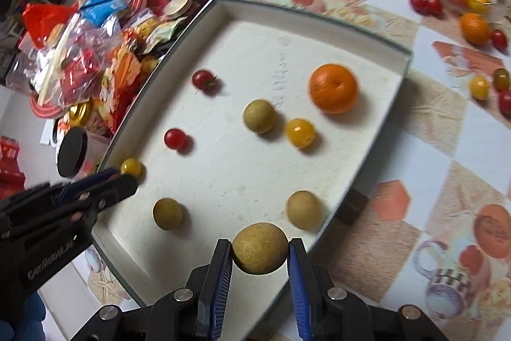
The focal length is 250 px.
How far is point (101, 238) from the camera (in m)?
0.23
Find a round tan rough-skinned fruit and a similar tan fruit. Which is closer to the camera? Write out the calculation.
Round tan rough-skinned fruit: pixel (261, 248), depth ≈ 10.8 cm
Similar tan fruit: pixel (304, 210), depth ≈ 16.3 cm
Compare the depths: 10.8 < 16.3
Closer to the camera: round tan rough-skinned fruit
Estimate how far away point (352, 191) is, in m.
0.18
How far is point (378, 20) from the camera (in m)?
0.19
